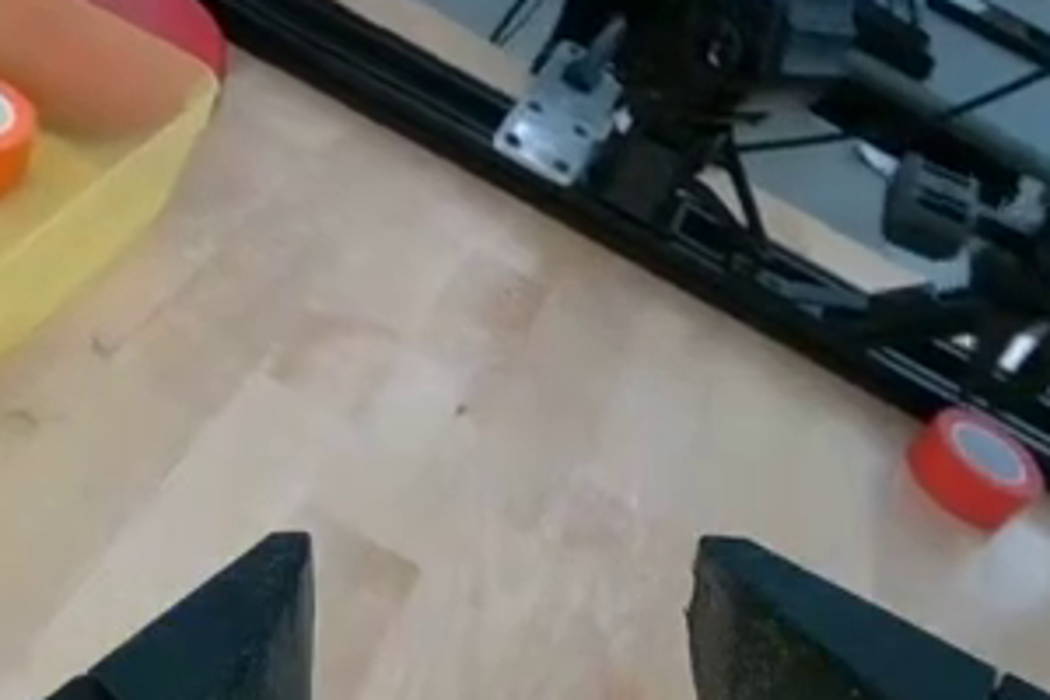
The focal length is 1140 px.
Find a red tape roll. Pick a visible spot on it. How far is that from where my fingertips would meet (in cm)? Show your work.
Where the fingertips would meet: at (495, 571), depth ≈ 11.0 cm
Red tape roll: at (974, 463), depth ≈ 56.6 cm
Ahead = object depth − fingertip depth = 56.6 − 11.0 = 45.6 cm
Right of the fingertips ≈ 28.3 cm
Down from the fingertips ≈ 2.7 cm
Total distance = √(ahead² + right² + down²) = √(45.6² + 28.3² + 2.7²) = 53.7 cm
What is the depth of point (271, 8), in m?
0.662
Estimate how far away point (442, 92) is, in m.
0.666
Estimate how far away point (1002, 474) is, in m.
0.568
